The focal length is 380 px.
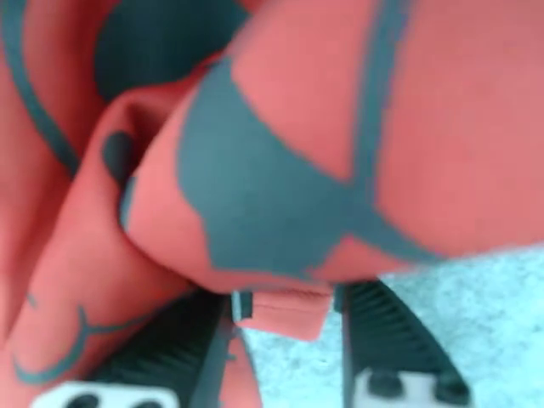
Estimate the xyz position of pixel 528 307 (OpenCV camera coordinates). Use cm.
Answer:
(9.6, 3.8, 14.3)

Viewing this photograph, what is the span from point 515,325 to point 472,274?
1.68 inches

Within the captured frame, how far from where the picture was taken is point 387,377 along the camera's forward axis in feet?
0.251

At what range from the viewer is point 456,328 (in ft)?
0.480

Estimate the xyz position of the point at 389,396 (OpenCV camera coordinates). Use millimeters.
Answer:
(22, 36, 72)

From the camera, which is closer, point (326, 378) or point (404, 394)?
point (404, 394)

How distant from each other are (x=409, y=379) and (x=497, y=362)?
0.121 m

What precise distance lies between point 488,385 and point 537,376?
0.025m

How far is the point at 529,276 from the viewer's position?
13.1 cm

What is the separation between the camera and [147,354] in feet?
0.288

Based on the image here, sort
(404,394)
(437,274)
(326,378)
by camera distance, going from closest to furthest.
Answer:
1. (404,394)
2. (437,274)
3. (326,378)

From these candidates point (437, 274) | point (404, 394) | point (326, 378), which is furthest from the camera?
point (326, 378)

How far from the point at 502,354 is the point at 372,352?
0.114 m

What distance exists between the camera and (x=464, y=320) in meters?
0.143

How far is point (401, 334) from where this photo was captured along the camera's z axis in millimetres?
91

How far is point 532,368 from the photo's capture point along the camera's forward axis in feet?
0.576

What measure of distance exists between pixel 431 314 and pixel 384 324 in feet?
0.178

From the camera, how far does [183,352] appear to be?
0.089 meters

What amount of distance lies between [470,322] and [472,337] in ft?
0.036

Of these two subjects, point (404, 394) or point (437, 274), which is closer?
point (404, 394)

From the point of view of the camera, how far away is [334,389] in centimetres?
17.5

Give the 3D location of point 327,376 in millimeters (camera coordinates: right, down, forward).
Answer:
(25, 74, 165)
